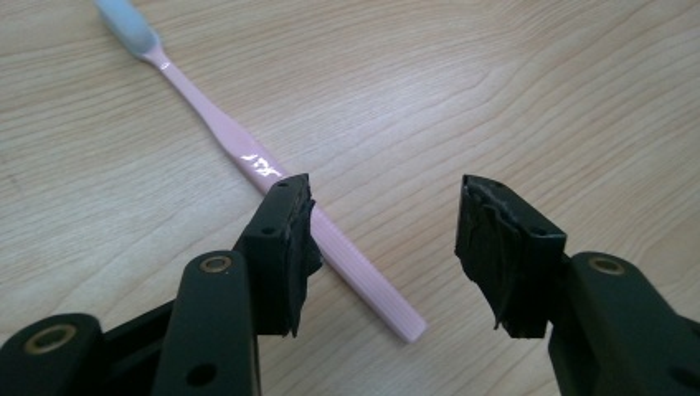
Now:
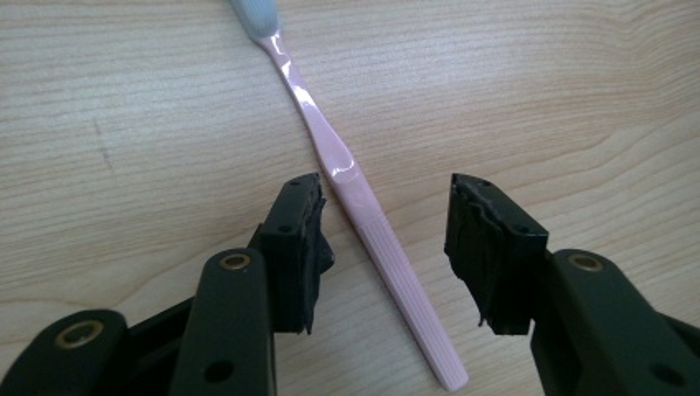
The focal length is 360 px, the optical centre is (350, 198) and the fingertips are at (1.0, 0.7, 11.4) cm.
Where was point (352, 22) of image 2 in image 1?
[226, 29]
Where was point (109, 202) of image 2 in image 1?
[23, 222]
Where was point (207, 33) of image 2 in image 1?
[96, 62]
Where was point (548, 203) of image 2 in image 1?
[454, 141]
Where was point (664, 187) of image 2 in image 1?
[558, 106]
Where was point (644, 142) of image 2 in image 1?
[522, 73]
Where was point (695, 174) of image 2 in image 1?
[581, 90]
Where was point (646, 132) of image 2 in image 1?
[520, 65]
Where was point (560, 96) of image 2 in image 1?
[430, 50]
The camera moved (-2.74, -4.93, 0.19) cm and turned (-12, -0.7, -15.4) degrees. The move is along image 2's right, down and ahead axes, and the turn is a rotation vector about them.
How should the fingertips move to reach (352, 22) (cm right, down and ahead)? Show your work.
In image 1: (226, 29)
Lens distortion: small
Corrected for the turn = (226, 29) rotated by (12, 0.7, 15.4) degrees = (280, -105)
Parallax in y = -105 - 22 = -127 px
Pixels from centre = -105 - 198 = -303 px
Depth = (focal length × move down - pixels from centre × move ahead) / parallax = (360 × (-4.93) - (-303) × 0.19) / (-127) = (-1774.8 - (-57.57)) / (-127) = -1717.23 / (-127) = 13.5 cm
Right of the camera = (x - centre x) × depth / focal length = (352 - 350) × 13.5 / 360 = 0.1 cm
Down from the camera = (y - centre y) × depth / focal length = (22 - 198) × 13.5 / 360 = -6.6 cm
From the fingertips = (right, down, depth) - fingertips = (0.1, -6.6, 13.5) - (1.0, 0.7, 11.4) = (-0.9, -7.3, 2.1) cm
Would closing now pinch that exact spot? no
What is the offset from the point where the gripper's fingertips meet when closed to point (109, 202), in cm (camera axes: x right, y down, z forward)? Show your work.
In image 1: (23, 222)
Lens distortion: small
Corrected for the turn = (23, 222) rotated by (12, 0.7, 15.4) degrees = (36, 57)
Parallax in y = 57 - 202 = -145 px
Pixels from centre = 57 - 198 = -141 px
Depth = (focal length × move down - pixels from centre × move ahead) / parallax = (360 × (-4.93) - (-141) × 0.19) / (-145) = (-1774.8 - (-26.79)) / (-145) = -1748.01 / (-145) = 12.1 cm
Right of the camera = (x - centre x) × depth / focal length = (109 - 350) × 12.1 / 360 = -8.1 cm
Down from the camera = (y - centre y) × depth / focal length = (202 - 198) × 12.1 / 360 = 0.1 cm
From the fingertips = (right, down, depth) - fingertips = (-8.1, 0.1, 12.1) - (1.0, 0.7, 11.4) = (-9.1, -0.6, 0.7) cm
Would closing now pinch that exact spot? no
